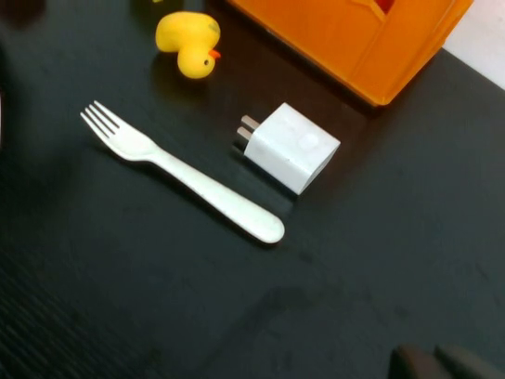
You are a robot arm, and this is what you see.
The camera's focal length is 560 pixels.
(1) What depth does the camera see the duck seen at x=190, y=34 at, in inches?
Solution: 17.0 inches.
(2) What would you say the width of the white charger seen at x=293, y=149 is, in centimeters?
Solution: 4.8 centimeters.
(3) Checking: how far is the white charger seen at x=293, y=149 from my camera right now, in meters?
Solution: 0.400 meters.
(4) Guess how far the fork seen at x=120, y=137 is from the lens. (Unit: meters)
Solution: 0.400 meters.
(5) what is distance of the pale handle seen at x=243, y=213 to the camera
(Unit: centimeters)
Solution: 39.0 centimeters.
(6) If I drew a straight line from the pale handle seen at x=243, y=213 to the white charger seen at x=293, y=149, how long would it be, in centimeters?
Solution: 5.9 centimeters.
